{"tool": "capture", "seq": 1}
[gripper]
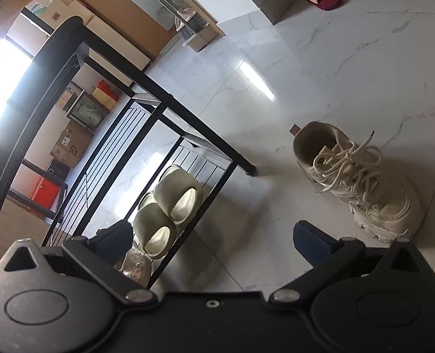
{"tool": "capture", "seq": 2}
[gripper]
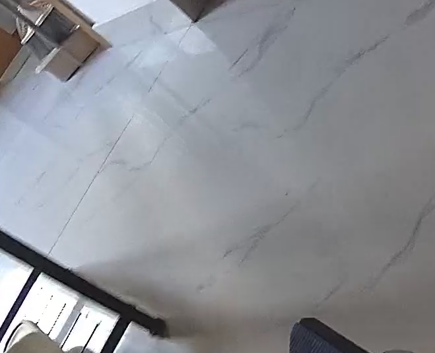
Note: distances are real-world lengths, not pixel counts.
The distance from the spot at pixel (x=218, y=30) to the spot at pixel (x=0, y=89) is 188.4 cm.
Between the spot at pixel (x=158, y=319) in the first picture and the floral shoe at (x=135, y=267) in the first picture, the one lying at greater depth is the floral shoe at (x=135, y=267) in the first picture.
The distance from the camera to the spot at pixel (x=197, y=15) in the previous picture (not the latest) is 120.2 cm.
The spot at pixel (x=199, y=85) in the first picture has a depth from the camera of 107.8 cm.
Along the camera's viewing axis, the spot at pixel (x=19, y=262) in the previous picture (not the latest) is 6.5 cm out.
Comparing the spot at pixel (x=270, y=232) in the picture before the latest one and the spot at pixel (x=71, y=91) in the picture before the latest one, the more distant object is the spot at pixel (x=71, y=91) in the picture before the latest one.
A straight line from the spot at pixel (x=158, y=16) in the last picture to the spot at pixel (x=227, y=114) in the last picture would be 48.0 cm long.
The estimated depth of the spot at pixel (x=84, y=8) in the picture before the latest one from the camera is 194.1 cm.
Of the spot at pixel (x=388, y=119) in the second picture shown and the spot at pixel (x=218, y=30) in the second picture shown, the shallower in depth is the spot at pixel (x=388, y=119) in the second picture shown.
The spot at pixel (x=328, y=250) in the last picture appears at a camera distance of 49.5 cm.
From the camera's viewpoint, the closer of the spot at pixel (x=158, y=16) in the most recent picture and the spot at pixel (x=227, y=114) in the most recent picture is the spot at pixel (x=227, y=114) in the most recent picture.
